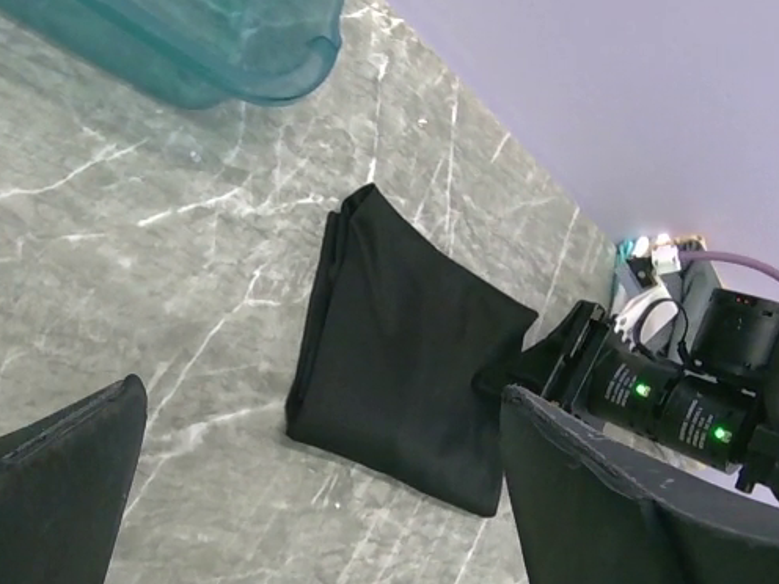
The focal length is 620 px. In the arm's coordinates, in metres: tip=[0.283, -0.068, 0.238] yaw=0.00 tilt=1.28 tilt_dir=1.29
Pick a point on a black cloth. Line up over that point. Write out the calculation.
Black cloth: at (404, 324)
Where the gripper would land: (32, 450)
Offset right in the picture ~ 0.264 m
Offset up in the picture ~ 0.119 m
Picture right, in the arm's axes = (cos(yaw), sin(yaw)) = (cos(0.00), sin(0.00)) = (1.000, 0.000)
Picture up, in the arm's axes = (-sin(yaw), cos(yaw)) = (0.000, 1.000)
Move = offset right * picture right + offset up * picture up = 0.264 * (1.000, 0.000) + 0.119 * (0.000, 1.000) = (0.264, 0.119) m
New position = tip + move = (0.283, -0.068) + (0.264, 0.119) = (0.547, 0.051) m
Length of the move = sqrt(0.264**2 + 0.119**2) = 0.290 m
Already lined up (within 0.02 m)? 0.290 >= 0.02, so no
